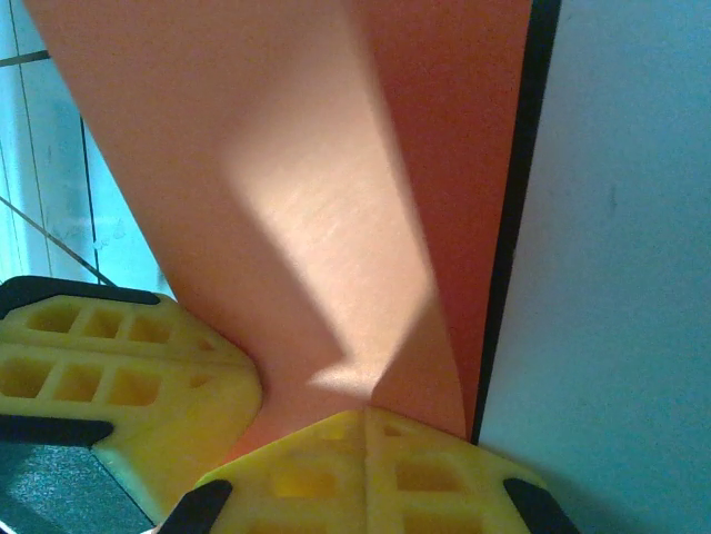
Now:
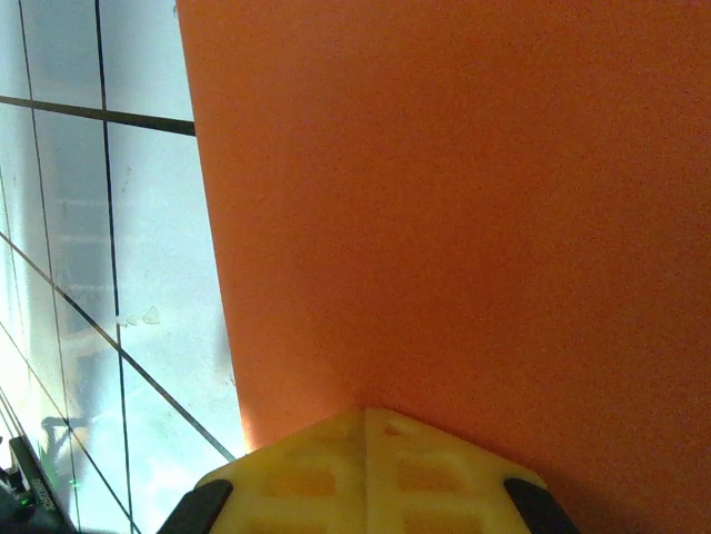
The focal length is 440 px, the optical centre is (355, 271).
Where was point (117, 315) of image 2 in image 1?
[94, 242]
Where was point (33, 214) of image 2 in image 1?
[27, 169]
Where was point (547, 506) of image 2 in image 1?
on the gripper
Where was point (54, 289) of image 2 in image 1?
[47, 237]
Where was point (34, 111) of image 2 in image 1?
[21, 67]
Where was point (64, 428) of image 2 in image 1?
hidden
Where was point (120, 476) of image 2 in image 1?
hidden
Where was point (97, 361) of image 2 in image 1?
hidden
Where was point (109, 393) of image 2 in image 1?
hidden
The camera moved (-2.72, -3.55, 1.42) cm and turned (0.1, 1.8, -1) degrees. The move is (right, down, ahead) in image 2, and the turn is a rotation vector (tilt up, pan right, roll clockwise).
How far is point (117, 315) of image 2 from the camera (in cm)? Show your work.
In image 1: (94, 242)
Lens distortion: small
With the camera's turn undone = (94, 242) rotated by (-0.1, -1.8, 1) degrees = (76, 237)
Shift in y = 237 − 315 = -78 px
Pixels from centre = 237 − 271 = -34 px
Depth = (focal length × move down − pixels from centre × move ahead) ÷ shift = (440 × (-3.55) − (-34) × 1.42) ÷ (-78) = (-1562 − (-48.28)) ÷ (-78) = -1513.72 ÷ (-78) = 19.4 cm
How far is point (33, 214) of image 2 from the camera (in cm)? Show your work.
In image 1: (27, 169)
Lens distortion: small
With the camera's turn undone = (27, 169) rotated by (-0.1, -1.8, 1) degrees = (7, 161)
Shift in y = 161 − 214 = -53 px
Pixels from centre = 161 − 271 = -110 px
Depth = (focal length × move down − pixels from centre × move ahead) ÷ shift = (440 × (-3.55) − (-110) × 1.42) ÷ (-53) = (-1562 − (-156.2)) ÷ (-53) = -1405.8 ÷ (-53) = 26.5 cm
